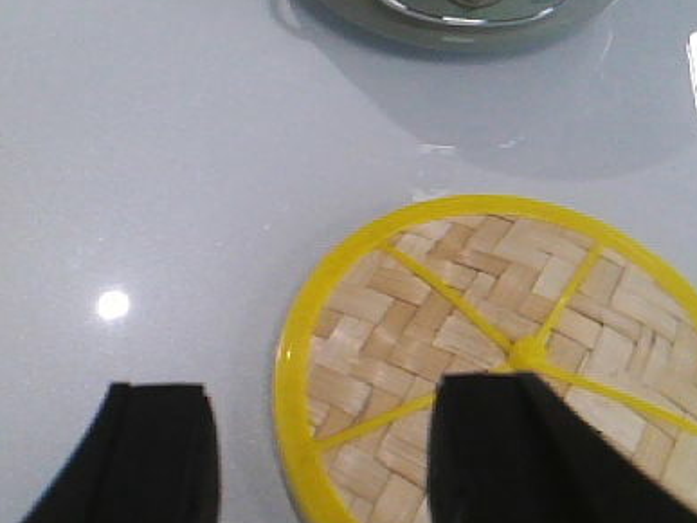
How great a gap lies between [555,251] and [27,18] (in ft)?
1.17

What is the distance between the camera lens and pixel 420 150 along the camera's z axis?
515 millimetres

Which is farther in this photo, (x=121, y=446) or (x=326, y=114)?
(x=326, y=114)

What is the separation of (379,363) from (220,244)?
0.381 feet

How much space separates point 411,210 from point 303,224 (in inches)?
2.33

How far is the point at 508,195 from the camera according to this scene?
47.8cm

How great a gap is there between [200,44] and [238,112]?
0.210 feet

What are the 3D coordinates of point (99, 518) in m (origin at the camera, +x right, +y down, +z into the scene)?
(-0.024, 0.025, 0.086)

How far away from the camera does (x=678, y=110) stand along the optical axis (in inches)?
21.57

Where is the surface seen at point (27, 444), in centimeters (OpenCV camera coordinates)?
(-14.3, 8.1, 39.9)

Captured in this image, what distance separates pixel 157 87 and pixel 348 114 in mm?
117

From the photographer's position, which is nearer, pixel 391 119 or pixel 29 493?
pixel 29 493

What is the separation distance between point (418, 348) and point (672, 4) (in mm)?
346

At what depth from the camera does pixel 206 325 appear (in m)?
0.44

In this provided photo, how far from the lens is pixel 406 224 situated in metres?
0.46

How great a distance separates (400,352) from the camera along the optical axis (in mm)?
406

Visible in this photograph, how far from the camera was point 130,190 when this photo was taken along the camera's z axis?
0.48 metres

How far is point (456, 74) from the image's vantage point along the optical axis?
55.1 cm

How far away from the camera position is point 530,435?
0.10 m

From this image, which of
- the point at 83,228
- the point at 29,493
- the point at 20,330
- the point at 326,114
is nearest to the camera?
the point at 29,493

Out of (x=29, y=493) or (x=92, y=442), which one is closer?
(x=92, y=442)

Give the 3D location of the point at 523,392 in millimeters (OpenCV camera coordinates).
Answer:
(21, 15, 109)

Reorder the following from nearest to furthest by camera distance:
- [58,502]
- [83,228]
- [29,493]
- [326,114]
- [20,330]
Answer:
1. [58,502]
2. [29,493]
3. [20,330]
4. [83,228]
5. [326,114]
